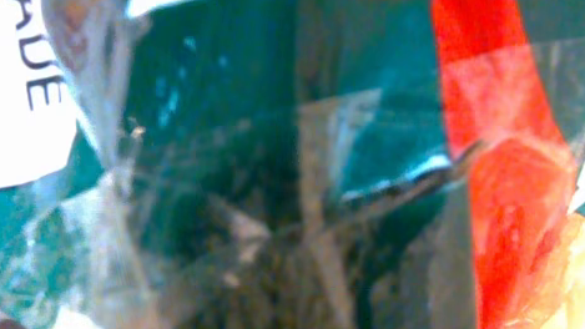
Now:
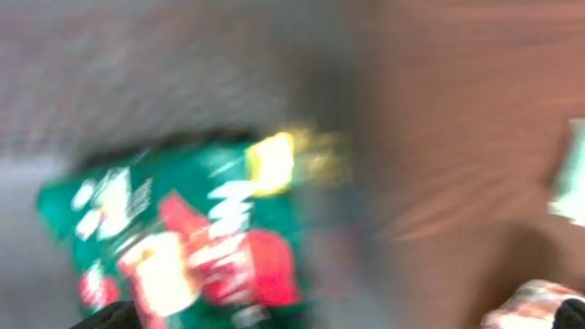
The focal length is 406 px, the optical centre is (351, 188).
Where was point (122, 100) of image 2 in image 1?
out of view
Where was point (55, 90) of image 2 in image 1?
out of view
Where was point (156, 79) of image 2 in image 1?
out of view
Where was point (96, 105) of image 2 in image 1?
out of view
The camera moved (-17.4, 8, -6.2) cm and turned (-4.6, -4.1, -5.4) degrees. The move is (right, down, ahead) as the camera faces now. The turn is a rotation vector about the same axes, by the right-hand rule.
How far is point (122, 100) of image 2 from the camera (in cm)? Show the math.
Same point in image 1: out of view, so can't triangulate
Depth by eye ~ 43.2 cm
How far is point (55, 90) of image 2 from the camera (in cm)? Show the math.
Same point in image 1: out of view, so can't triangulate
Depth by eye ~ 42.7 cm
